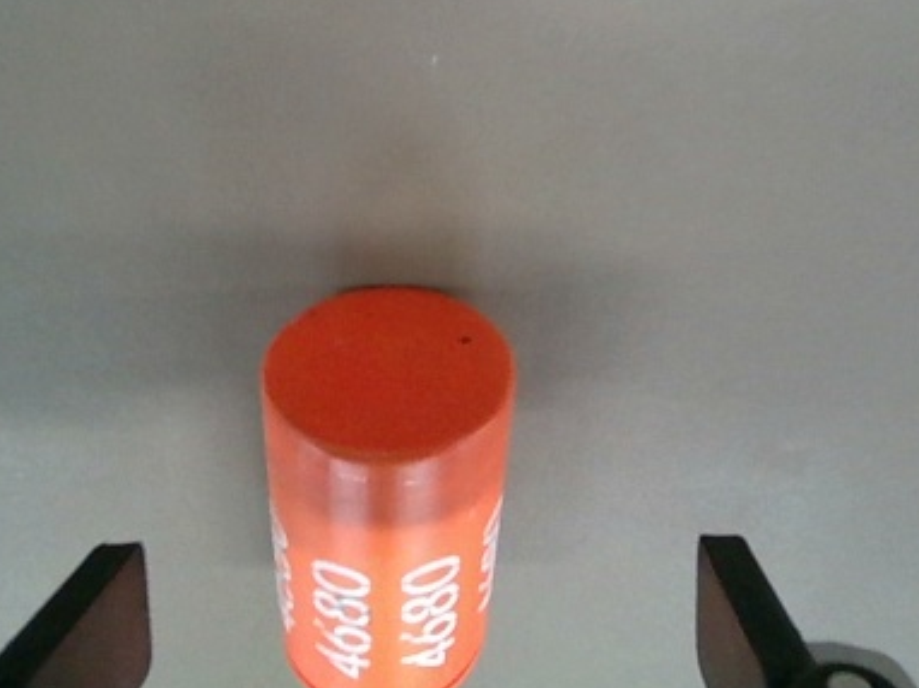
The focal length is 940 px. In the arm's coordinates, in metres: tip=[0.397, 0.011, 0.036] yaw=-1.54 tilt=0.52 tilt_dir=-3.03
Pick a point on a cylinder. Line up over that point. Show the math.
Cylinder: pixel (388, 499)
Spot straight below the gripper: (427, 543)
Gap right in the image: about -0.007 m
Gap up in the image: about 0.013 m
Image right, in the arm's axes = (cos(yaw), sin(yaw)) = (cos(-1.54), sin(-1.54)) = (0.031, -1.000)
Image up, in the arm's axes = (-sin(yaw), cos(yaw)) = (1.000, 0.031)
Move = gap right * image right + gap up * image up = -0.007 * (0.031, -1.000) + 0.013 * (1.000, 0.031) = (0.013, 0.007) m
Target = tip + move = (0.397, 0.011) + (0.013, 0.007) = (0.410, 0.018) m
Distance to move = sqrt(0.013^2 + 0.007^2) = 0.015 m
Lined up before moving (within 0.02 m)? 0.015 < 0.02, so yes
